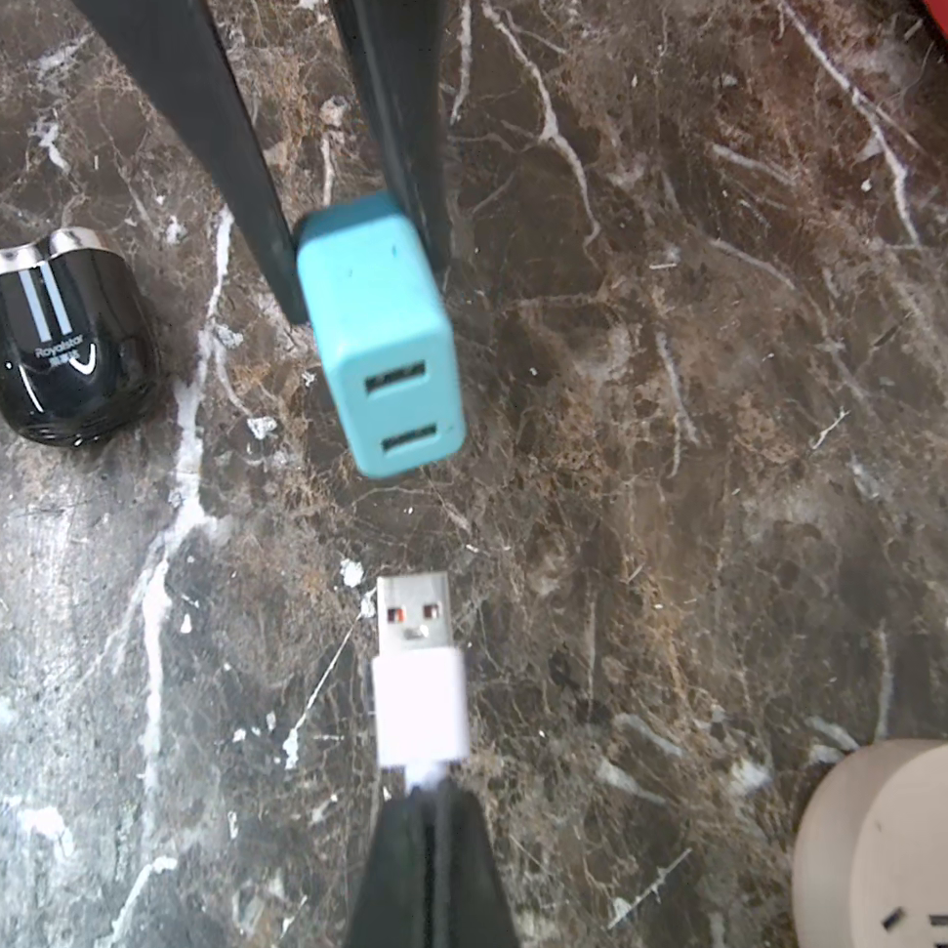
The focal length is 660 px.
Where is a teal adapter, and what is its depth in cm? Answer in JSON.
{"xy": [375, 304], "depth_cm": 12.5}
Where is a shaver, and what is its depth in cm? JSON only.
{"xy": [50, 300], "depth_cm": 22.3}
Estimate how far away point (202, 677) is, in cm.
21.7
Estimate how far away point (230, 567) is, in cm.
23.0
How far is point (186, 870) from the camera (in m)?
0.198
